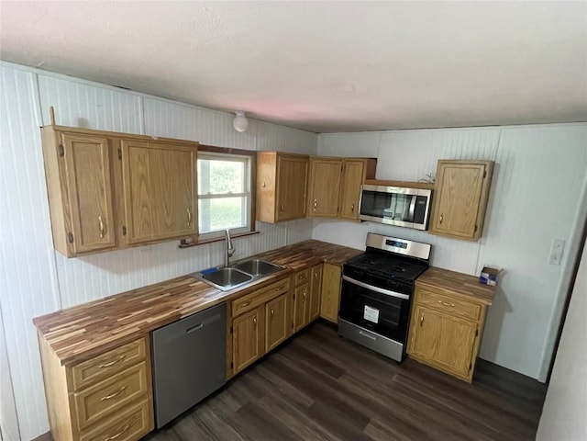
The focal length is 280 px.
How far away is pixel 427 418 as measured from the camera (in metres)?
2.27

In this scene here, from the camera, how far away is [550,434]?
69.2 inches

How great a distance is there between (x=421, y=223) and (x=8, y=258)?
10.8 ft

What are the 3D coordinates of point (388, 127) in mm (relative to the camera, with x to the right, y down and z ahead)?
(1078, -1057, 3180)

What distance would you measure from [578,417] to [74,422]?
2645mm

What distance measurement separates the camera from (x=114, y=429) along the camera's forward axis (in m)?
1.77

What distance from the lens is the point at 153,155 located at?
198 centimetres

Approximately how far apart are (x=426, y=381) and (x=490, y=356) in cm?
87

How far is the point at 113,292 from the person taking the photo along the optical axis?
2164mm

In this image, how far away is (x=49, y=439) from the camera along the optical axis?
6.31ft

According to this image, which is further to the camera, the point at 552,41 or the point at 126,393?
the point at 126,393

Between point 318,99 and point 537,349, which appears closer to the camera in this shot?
point 318,99

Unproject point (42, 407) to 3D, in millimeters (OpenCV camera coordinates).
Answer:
(-1726, 1284, 1926)

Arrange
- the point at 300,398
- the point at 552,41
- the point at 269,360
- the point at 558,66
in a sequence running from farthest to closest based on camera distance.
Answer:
the point at 269,360 → the point at 300,398 → the point at 558,66 → the point at 552,41

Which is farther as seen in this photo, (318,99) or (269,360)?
(269,360)

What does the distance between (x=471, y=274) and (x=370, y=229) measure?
1.21 metres

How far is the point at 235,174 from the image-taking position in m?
3.03

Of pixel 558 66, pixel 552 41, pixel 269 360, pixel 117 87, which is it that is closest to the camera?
pixel 552 41

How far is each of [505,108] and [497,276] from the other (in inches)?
62.8

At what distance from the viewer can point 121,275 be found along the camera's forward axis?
2201 millimetres

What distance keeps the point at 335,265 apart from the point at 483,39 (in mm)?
2603

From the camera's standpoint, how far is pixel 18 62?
159 cm

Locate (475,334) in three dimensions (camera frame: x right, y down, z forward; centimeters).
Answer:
(165, 103, 253)
